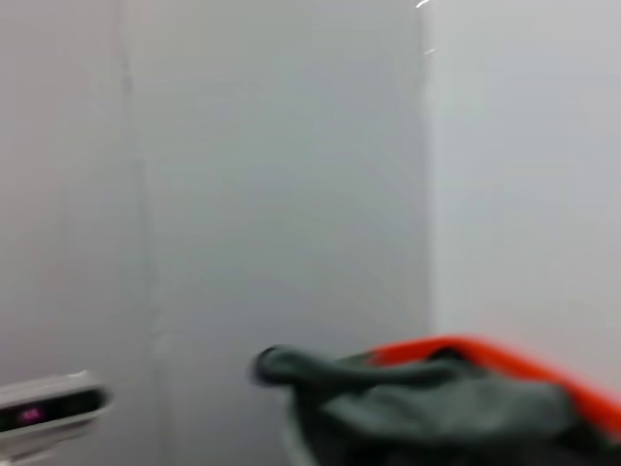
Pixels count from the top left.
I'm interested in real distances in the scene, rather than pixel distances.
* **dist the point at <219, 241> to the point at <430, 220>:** 29.7 cm.
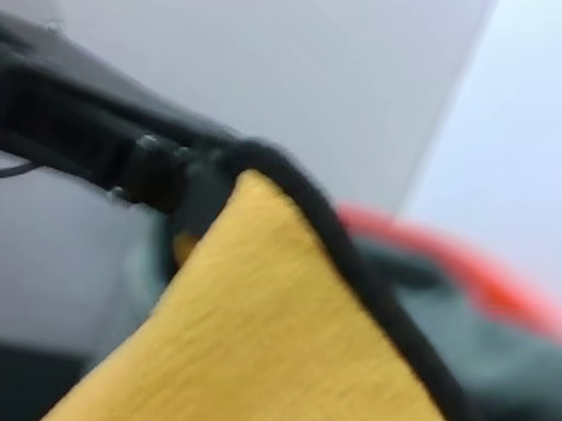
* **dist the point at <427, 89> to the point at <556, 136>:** 15.3 cm.
